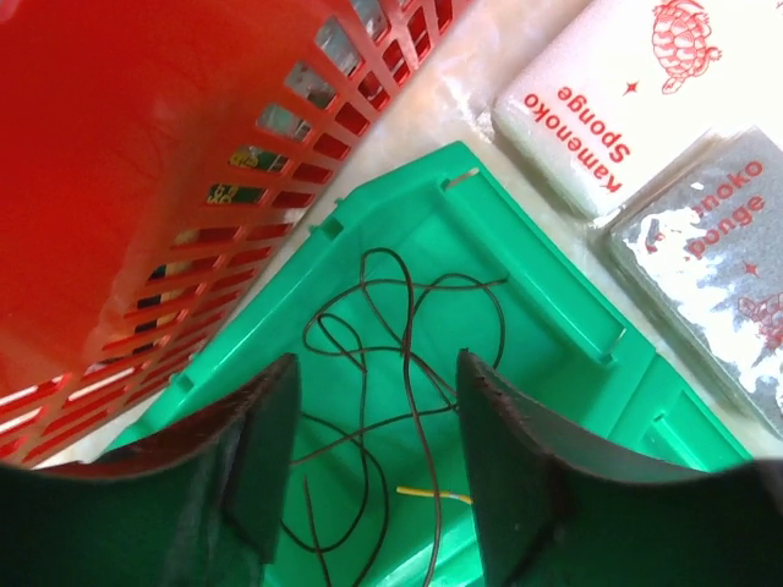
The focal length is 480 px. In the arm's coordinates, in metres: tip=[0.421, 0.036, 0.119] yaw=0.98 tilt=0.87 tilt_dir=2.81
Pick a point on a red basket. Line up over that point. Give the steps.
Red basket: pixel (178, 129)
Going straight down, the gripper lands at: (437, 329)
Gap right in the image ~ -0.036 m
Gap up in the image ~ 0.061 m
Image right, in the arm's axes = (cos(yaw), sin(yaw)) = (cos(0.98), sin(0.98)) = (0.557, 0.830)
Image up, in the arm's axes = (-sin(yaw), cos(yaw)) = (-0.830, 0.557)
Move = gap right * image right + gap up * image up = -0.036 * (0.557, 0.830) + 0.061 * (-0.830, 0.557) = (-0.071, 0.004) m
New position = tip + move = (0.421, 0.036) + (-0.071, 0.004) = (0.350, 0.040) m
Distance to move = sqrt((-0.071)**2 + 0.004**2) = 0.071 m
Lined up already (within 0.02 m)? 0.071 >= 0.02, so no
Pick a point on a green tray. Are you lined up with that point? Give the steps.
Green tray: pixel (455, 201)
Going straight down, the gripper lands at: (437, 329)
Gap right in the image ~ 0.015 m
Gap up in the image ~ 0.056 m
Image right, in the arm's axes = (cos(yaw), sin(yaw)) = (cos(0.98), sin(0.98)) = (0.557, 0.830)
Image up, in the arm's axes = (-sin(yaw), cos(yaw)) = (-0.830, 0.557)
Move = gap right * image right + gap up * image up = 0.015 * (0.557, 0.830) + 0.056 * (-0.830, 0.557) = (-0.038, 0.044) m
New position = tip + move = (0.421, 0.036) + (-0.038, 0.044) = (0.383, 0.080) m
Distance to move = sqrt((-0.038)**2 + 0.044**2) = 0.058 m
Lined up (within 0.02 m)? 0.058 >= 0.02, so no
